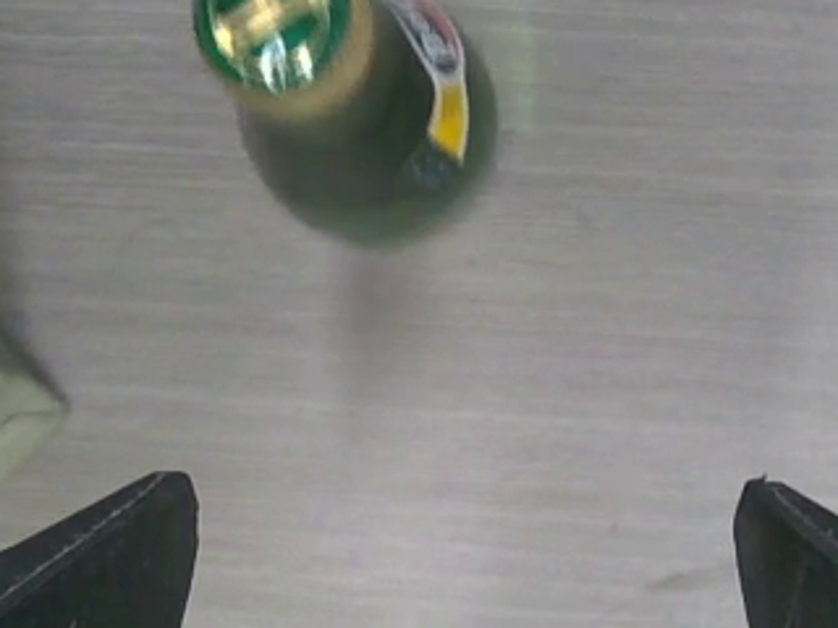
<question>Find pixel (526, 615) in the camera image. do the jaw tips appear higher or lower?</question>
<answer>In the camera image, the jaw tips appear higher than pixel (526, 615).</answer>
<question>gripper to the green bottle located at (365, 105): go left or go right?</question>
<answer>left</answer>
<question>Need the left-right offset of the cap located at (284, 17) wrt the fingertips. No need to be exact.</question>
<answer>Around 28 millimeters to the left.</answer>
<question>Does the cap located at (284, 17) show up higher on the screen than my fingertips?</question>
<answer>Yes.</answer>
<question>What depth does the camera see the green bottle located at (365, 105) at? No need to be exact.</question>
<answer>I'd estimate 190 millimeters.</answer>
